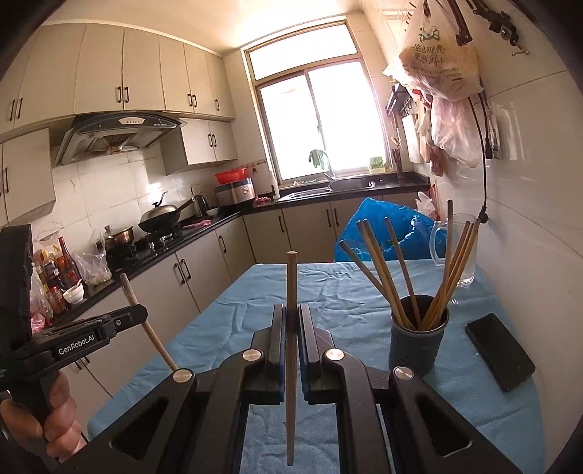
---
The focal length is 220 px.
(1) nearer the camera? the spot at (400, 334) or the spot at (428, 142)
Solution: The spot at (400, 334).
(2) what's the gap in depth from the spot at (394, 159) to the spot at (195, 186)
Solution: Approximately 1.2 feet.
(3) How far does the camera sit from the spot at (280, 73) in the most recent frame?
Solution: Approximately 5.7 feet.
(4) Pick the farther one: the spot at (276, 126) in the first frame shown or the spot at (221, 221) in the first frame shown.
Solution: The spot at (276, 126) in the first frame shown.
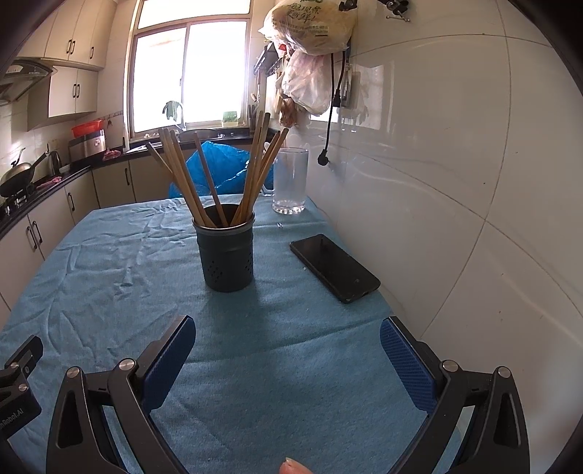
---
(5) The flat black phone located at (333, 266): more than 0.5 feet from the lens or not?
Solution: Yes.
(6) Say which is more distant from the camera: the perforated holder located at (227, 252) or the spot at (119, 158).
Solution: The spot at (119, 158).
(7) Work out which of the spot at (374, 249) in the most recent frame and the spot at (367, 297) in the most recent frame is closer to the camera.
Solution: The spot at (367, 297) in the most recent frame.
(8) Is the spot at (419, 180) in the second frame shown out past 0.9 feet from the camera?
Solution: Yes.
